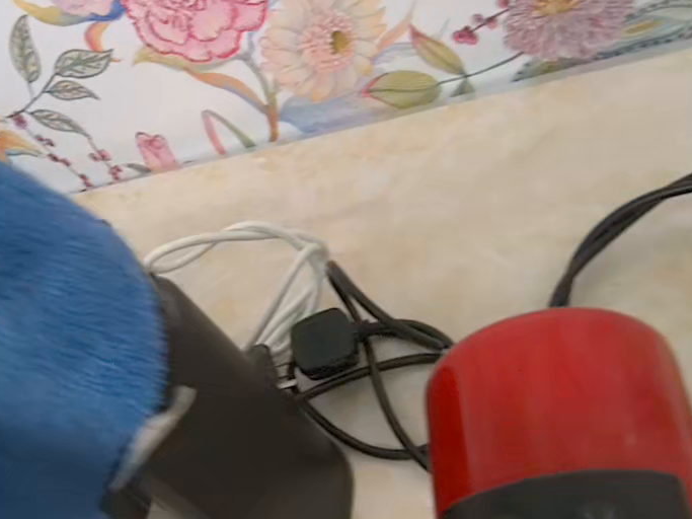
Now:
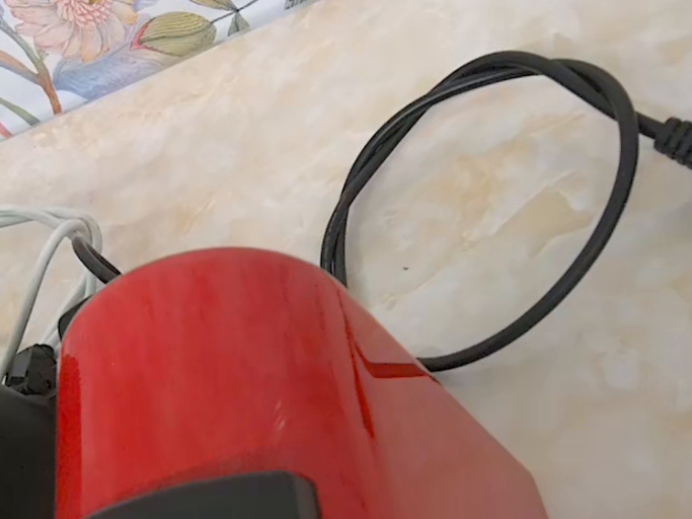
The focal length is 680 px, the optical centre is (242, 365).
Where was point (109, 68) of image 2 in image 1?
[333, 109]
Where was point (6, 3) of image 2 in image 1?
[259, 44]
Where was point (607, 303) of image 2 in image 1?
out of view
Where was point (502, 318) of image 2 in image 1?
out of view
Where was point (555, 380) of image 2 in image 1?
out of view
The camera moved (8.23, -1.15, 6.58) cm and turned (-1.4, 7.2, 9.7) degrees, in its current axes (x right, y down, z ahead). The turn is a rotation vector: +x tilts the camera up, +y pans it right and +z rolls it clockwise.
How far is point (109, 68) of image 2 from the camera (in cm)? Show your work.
Same point in image 1: (333, 109)
Lens distortion: small, but non-square pixels can throw off triangulation
Depth by eye ≈ 59.0 cm
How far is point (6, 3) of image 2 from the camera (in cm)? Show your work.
Same point in image 1: (259, 44)
Lens distortion: small, but non-square pixels can throw off triangulation
Depth by eye ≈ 54.6 cm
